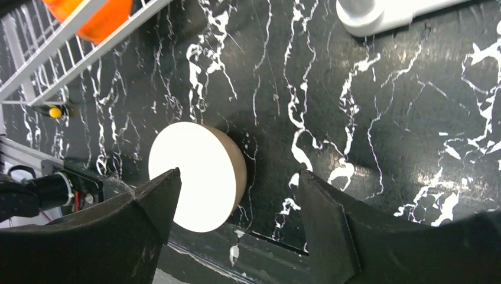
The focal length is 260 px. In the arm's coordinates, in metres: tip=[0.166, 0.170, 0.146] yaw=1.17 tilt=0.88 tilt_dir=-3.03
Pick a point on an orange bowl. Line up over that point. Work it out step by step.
Orange bowl: at (110, 17)
Where the gripper would land: (306, 146)
Error right in the image ≈ -0.202 m
Error up in the image ≈ 0.138 m
Image right, in the arm's axes = (cos(yaw), sin(yaw)) = (cos(1.17), sin(1.17)) = (0.390, 0.921)
Image up, in the arm's axes = (-sin(yaw), cos(yaw)) = (-0.921, 0.390)
Move = error right × image right + error up × image up = -0.202 × (0.390, 0.921) + 0.138 × (-0.921, 0.390) = (-0.206, -0.132) m
Target = tip + move = (0.166, 0.170) + (-0.206, -0.132) = (-0.040, 0.038) m
Length of the move = √((-0.206)² + (-0.132)²) = 0.245 m
Lined up before moving (within 0.02 m)? 0.245 ≥ 0.02, so no
